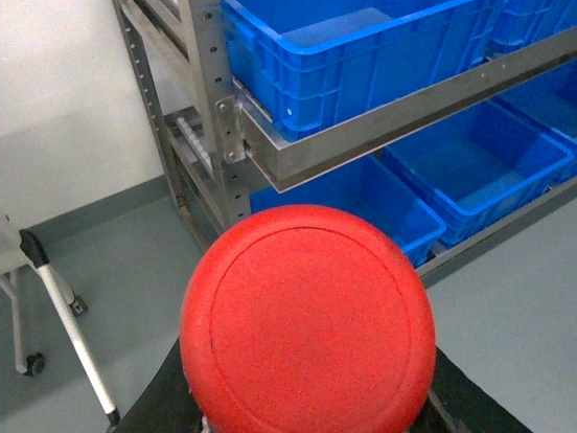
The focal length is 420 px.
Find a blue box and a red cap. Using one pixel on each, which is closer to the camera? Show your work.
Blue box: pixel (343, 25), depth ≈ 86.9 cm
Red cap: pixel (308, 334), depth ≈ 6.7 cm
Compare the depths: 6.7 < 86.9
Answer: red cap
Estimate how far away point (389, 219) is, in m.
1.162
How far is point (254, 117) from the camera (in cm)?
66.5
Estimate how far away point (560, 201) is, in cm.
147.8
